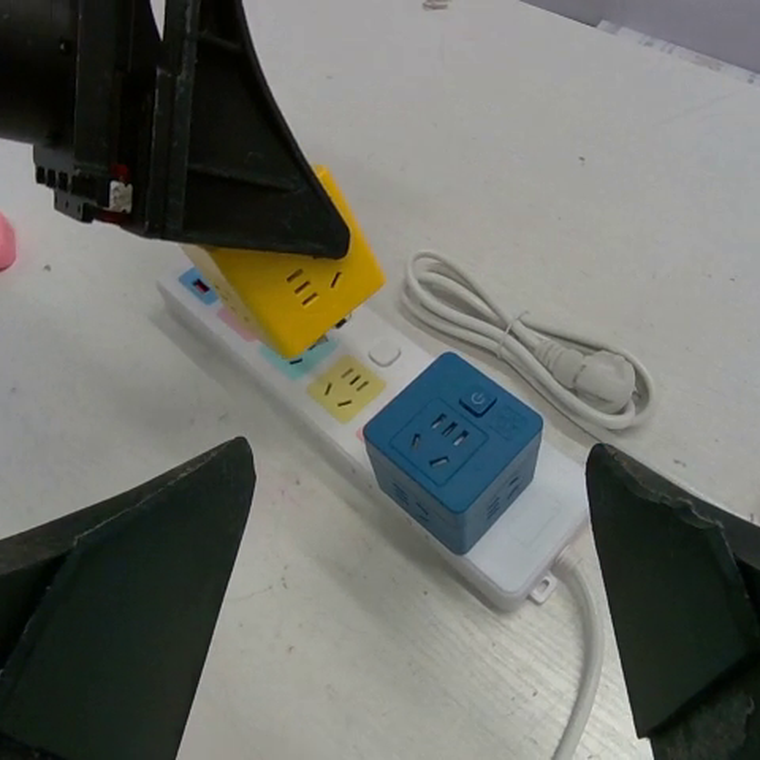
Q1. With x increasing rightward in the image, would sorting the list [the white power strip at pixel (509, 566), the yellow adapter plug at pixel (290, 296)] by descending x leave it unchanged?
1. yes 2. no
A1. 1

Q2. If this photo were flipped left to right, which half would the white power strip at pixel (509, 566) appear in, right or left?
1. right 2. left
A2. 2

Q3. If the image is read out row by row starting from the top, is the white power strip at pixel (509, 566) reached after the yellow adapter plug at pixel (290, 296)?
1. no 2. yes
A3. 2

